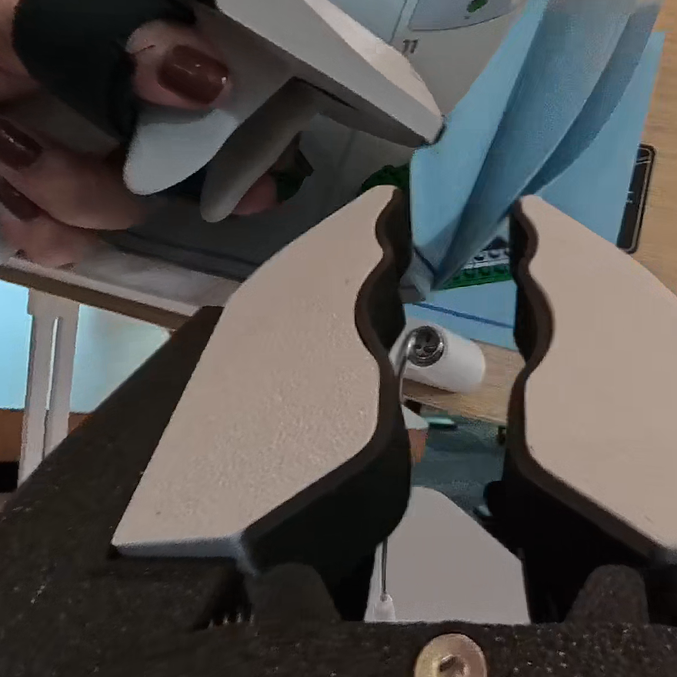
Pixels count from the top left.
the surface at <565, 485> observed depth = 2.7 in.
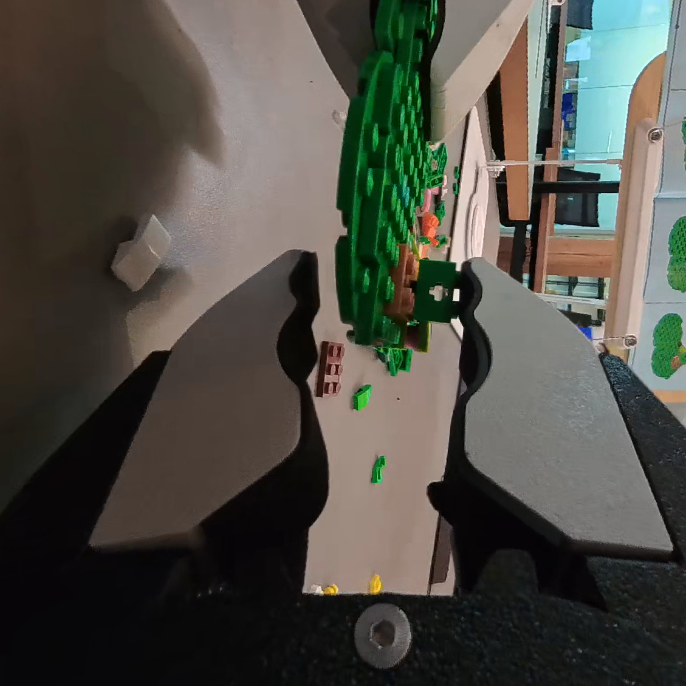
the surface at <11, 601> observed depth = 2.4 in.
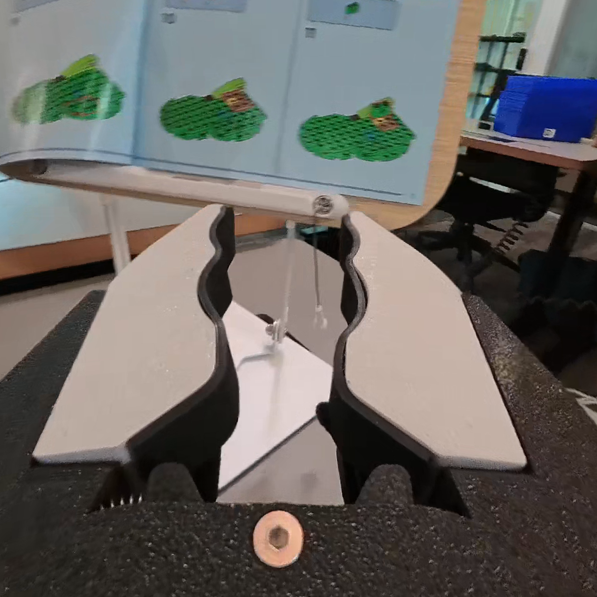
the surface at <217, 543> observed depth = 2.1 in.
